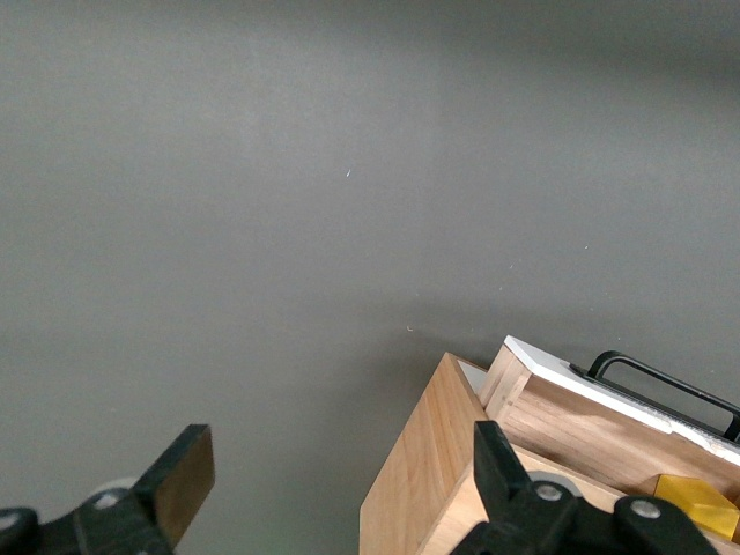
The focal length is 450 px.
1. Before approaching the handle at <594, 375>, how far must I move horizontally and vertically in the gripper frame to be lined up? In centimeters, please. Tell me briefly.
Move 21.6 cm to the right and 4.6 cm down.
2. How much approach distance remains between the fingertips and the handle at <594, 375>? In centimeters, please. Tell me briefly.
That'd be 24.8 cm.
